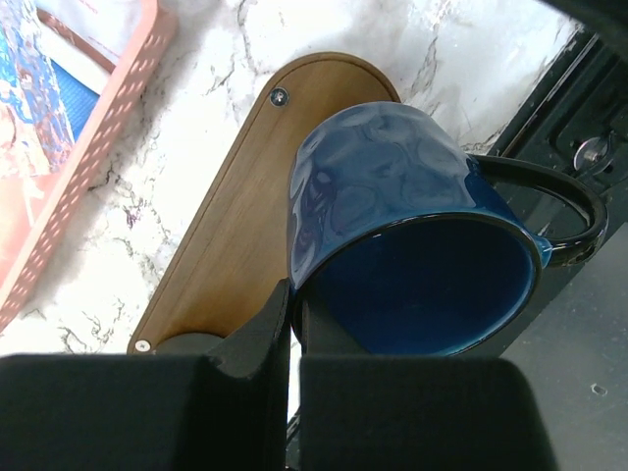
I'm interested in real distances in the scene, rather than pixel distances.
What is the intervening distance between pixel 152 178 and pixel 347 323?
188mm

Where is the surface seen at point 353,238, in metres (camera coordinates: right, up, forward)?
(0.011, 0.000, 0.113)

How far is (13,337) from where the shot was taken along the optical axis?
0.322m

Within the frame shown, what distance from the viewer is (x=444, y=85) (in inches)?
10.44

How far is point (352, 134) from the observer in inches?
5.90

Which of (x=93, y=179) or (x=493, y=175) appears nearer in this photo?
(x=493, y=175)

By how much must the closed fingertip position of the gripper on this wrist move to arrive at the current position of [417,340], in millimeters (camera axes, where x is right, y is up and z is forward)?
(51, -25, 19)

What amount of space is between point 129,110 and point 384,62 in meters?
0.168

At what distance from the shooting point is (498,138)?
28.5cm

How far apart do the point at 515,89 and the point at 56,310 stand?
0.395 meters

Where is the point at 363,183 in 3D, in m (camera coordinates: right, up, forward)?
(0.015, 0.019, 0.126)

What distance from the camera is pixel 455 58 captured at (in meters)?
0.258

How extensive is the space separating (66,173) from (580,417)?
53.4cm

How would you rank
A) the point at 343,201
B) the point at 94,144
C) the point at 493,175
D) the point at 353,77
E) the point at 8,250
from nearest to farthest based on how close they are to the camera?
the point at 343,201, the point at 493,175, the point at 94,144, the point at 353,77, the point at 8,250

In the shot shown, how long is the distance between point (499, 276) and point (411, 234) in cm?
4.4

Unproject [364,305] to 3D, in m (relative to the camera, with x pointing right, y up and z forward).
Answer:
(0.022, -0.030, 0.176)

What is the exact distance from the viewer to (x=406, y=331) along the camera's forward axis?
17.1 cm

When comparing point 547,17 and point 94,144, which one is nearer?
point 94,144

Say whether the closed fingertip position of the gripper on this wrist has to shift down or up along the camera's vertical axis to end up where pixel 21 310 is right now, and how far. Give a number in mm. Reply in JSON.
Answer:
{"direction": "down", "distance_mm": 39}

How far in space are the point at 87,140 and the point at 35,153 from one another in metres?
0.026

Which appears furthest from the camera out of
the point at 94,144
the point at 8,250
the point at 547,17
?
the point at 8,250

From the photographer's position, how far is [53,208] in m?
0.195

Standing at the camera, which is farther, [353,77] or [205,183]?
[205,183]

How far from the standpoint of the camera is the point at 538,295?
0.347 metres

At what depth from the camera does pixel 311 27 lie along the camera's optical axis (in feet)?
0.797

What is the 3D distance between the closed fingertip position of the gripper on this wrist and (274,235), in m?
0.129

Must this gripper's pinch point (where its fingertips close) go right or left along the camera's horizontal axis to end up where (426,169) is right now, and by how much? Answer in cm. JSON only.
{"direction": "right", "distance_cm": 4.2}
